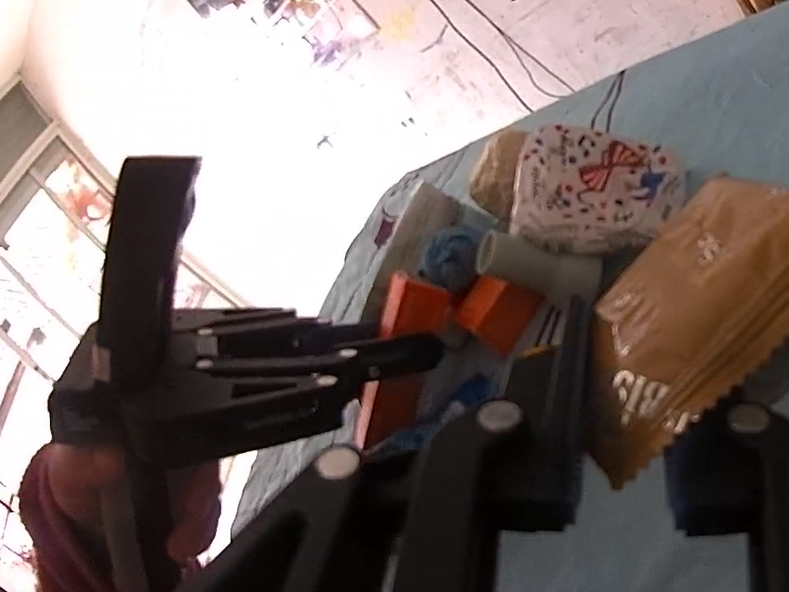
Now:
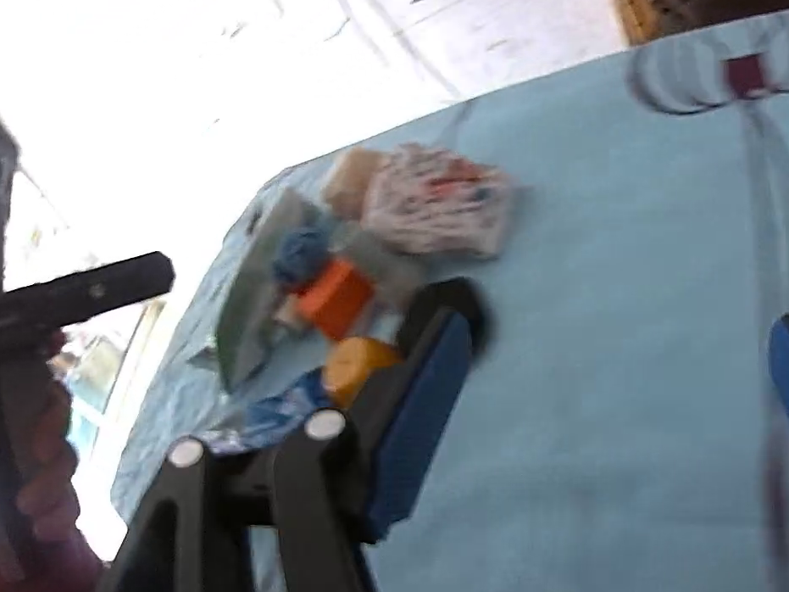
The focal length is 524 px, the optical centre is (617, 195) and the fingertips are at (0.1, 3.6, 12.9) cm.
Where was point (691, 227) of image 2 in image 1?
out of view
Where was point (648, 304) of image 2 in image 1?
out of view
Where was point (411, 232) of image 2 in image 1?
[571, 228]
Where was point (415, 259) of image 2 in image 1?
[585, 259]
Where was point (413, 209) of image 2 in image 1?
[568, 202]
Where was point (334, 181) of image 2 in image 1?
[482, 171]
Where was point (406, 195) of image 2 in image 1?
[556, 185]
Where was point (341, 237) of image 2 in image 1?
[496, 238]
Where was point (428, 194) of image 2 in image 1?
[582, 183]
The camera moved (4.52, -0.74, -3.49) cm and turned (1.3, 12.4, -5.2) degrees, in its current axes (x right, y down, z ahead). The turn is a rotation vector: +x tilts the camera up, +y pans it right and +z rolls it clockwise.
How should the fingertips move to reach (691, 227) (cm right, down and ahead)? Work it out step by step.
Same point in image 1: out of view, so can't triangulate
Depth ≈ 21.9 cm
Right of the camera = (x − centre x) × depth ÷ focal length = (691 − 617) × 21.9 ÷ 524 = 3.1 cm
Down from the camera = (y − centre y) × depth ÷ focal length = (227 − 195) × 21.9 ÷ 524 = 1.3 cm
From the fingertips = (right, down, depth) − fingertips = (3.1, 1.3, 21.9) − (0.1, 3.6, 12.9) = (3.0, -2.3, 9.0) cm
Is that point where the fingertips would close? no
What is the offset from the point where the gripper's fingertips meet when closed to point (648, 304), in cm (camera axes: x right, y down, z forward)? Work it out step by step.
Same point in image 1: out of view, so can't triangulate
Depth ≈ 19.9 cm
Right of the camera = (x − centre x) × depth ÷ focal length = (648 − 617) × 19.9 ÷ 524 = 1.2 cm
Down from the camera = (y − centre y) × depth ÷ focal length = (304 − 195) × 19.9 ÷ 524 = 4.1 cm
From the fingertips = (right, down, depth) − fingertips = (1.2, 4.1, 19.9) − (0.1, 3.6, 12.9) = (1.1, 0.5, 7.0) cm
Is that point where the fingertips would close? no
